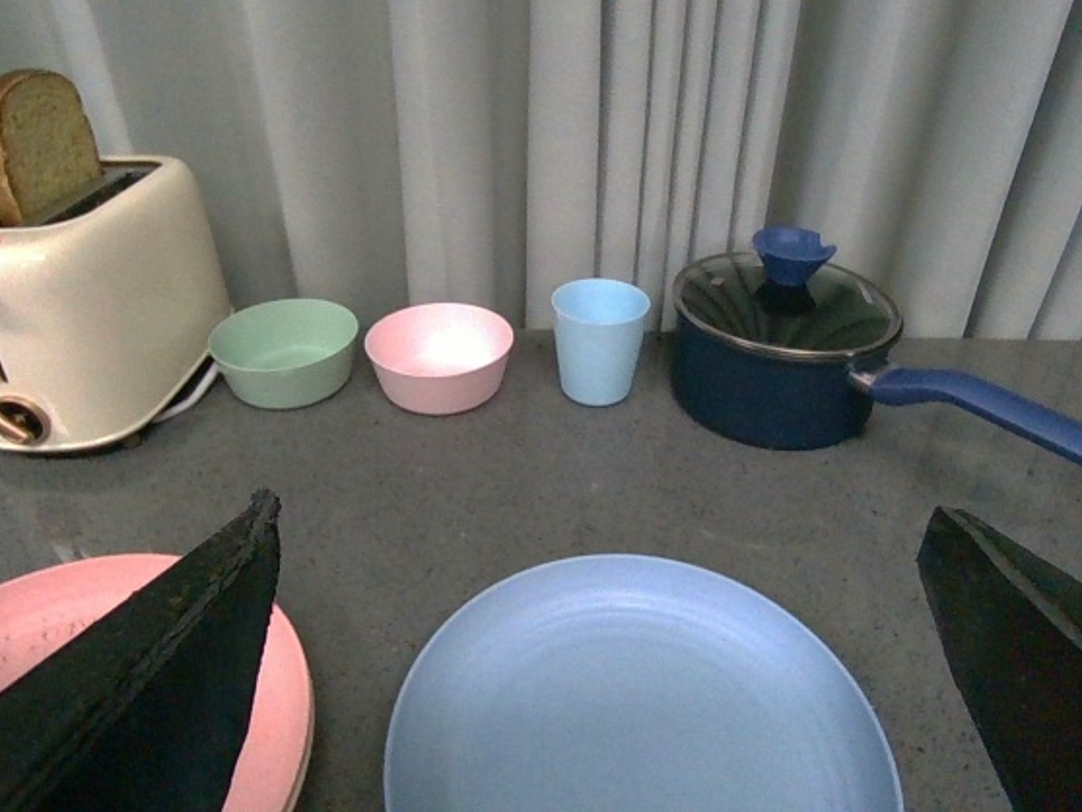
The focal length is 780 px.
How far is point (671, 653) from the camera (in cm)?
40.3
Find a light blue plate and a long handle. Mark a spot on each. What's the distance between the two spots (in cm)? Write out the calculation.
Light blue plate: pixel (601, 684), depth ≈ 38.8 cm
Long handle: pixel (890, 383), depth ≈ 50.8 cm
Offset in the image plane ≈ 25.0 cm
Depth offset = 50.8 - 38.8 = 12.0 cm
Straight-line distance = sqrt(offset in the image plane^2 + depth offset^2) = sqrt(25.0^2 + 12.0^2) = 27.7 cm
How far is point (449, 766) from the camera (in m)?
0.346
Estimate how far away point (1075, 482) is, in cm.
53.2
